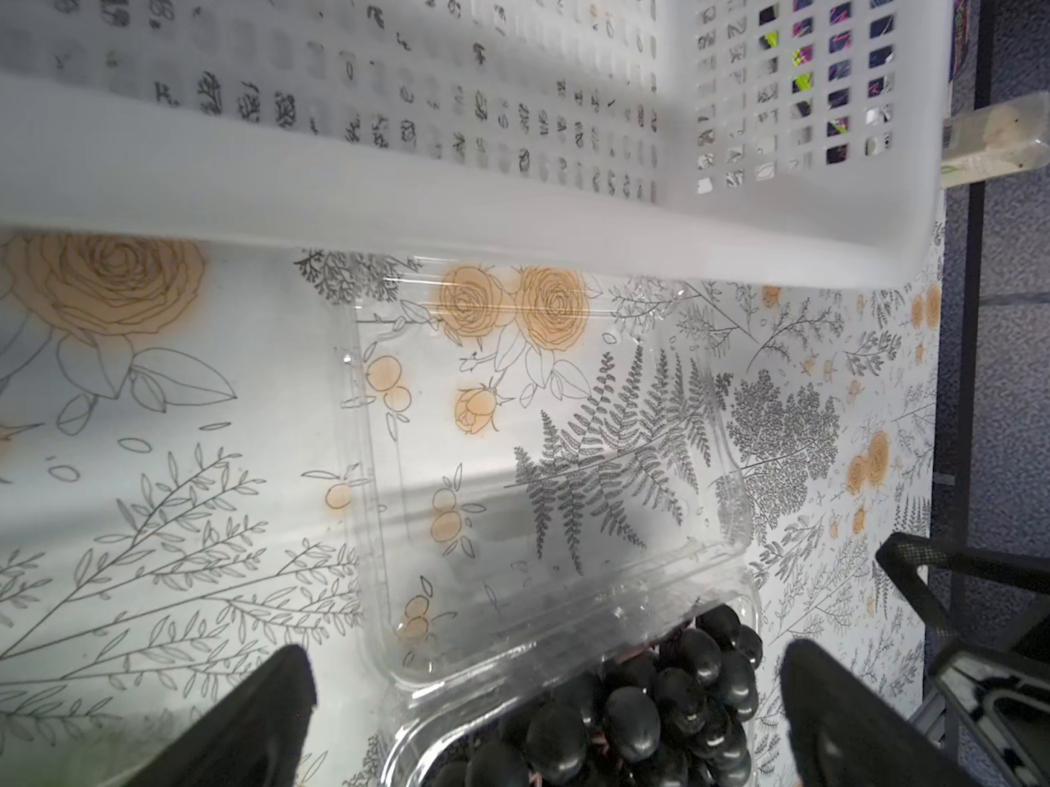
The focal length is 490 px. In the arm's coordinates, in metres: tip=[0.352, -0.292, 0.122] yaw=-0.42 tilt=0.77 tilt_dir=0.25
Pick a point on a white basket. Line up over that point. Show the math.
White basket: at (674, 119)
Spot straight below the gripper: (376, 534)
Offset right in the picture ≈ 0.140 m
Offset up in the picture ≈ 0.171 m
Picture right, in the arm's axes = (cos(yaw), sin(yaw)) = (cos(-0.42), sin(-0.42)) = (0.913, -0.408)
Picture up, in the arm's axes = (-sin(yaw), cos(yaw)) = (0.408, 0.913)
Move = offset right × picture right + offset up × picture up = 0.140 × (0.913, -0.408) + 0.171 × (0.408, 0.913) = (0.198, 0.099) m
Target = tip + move = (0.352, -0.292) + (0.198, 0.099) = (0.550, -0.193) m
Distance to move = √(0.198² + 0.099²) = 0.221 m
Lined up before moving (within 0.02 m)? 0.221 ≥ 0.02, so no
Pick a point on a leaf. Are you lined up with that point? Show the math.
Leaf: at (190, 383)
Spot straight below the gripper: (376, 534)
Offset right in the picture ≈ -0.054 m
Offset up in the picture ≈ 0.052 m
Picture right, in the arm's axes = (cos(yaw), sin(yaw)) = (cos(-0.42), sin(-0.42)) = (0.913, -0.408)
Picture up, in the arm's axes = (-sin(yaw), cos(yaw)) = (0.408, 0.913)
Move = offset right × picture right + offset up × picture up = -0.054 × (0.913, -0.408) + 0.052 × (0.408, 0.913) = (-0.028, 0.070) m
Target = tip + move = (0.352, -0.292) + (-0.028, 0.070) = (0.324, -0.222) m
Distance to move = √((-0.028)² + 0.070²) = 0.075 m
Lined up (within 0.02 m)? 0.075 ≥ 0.02, so no
